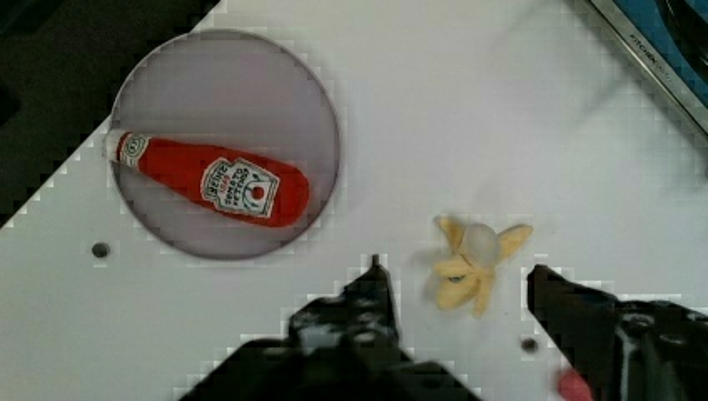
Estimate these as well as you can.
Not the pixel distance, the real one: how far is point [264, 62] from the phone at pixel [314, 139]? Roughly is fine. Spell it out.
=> Can't see any phone
Work out how far the banana is from the camera's viewpoint. Roughly is fine. Spell it out.
=> Fifty-eight centimetres
Does point [326, 176] sit beyond the 100 centimetres mark from the camera?
=> No
